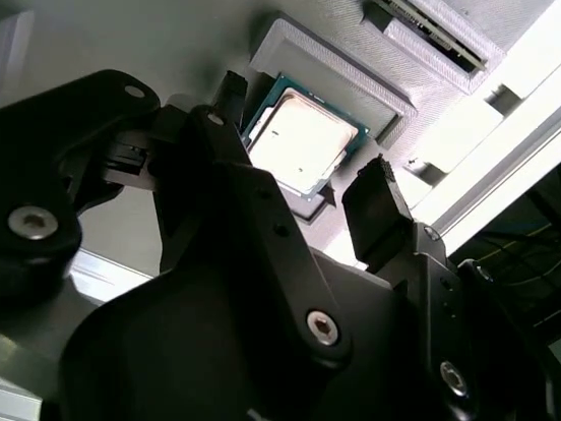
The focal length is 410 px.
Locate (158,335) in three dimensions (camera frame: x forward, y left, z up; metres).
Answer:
(0.062, 0.019, -0.019)

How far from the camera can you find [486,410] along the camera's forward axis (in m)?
0.08

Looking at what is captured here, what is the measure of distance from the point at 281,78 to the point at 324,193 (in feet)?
0.17

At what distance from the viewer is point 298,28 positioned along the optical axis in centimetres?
12.8

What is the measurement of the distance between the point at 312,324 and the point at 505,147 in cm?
14.4

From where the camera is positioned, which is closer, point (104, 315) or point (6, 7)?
point (104, 315)

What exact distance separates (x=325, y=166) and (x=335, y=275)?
73 millimetres

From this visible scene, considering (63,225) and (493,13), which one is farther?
(493,13)

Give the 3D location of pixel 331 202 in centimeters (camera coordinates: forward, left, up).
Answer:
(16.7, -2.1, 0.3)

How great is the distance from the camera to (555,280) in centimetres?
143.8

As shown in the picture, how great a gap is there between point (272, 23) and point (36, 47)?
0.267ft

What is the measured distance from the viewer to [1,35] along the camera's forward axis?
123mm

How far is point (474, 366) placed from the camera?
0.266ft

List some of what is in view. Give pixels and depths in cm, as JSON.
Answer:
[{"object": "cpu", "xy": [297, 146], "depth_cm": 15.2}, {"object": "seat", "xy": [318, 63], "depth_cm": 13.5}]

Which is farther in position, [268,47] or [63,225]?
[268,47]

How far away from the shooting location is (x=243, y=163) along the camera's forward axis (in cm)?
10.2

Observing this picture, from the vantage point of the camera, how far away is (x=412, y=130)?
157 mm

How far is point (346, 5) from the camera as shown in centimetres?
13.0
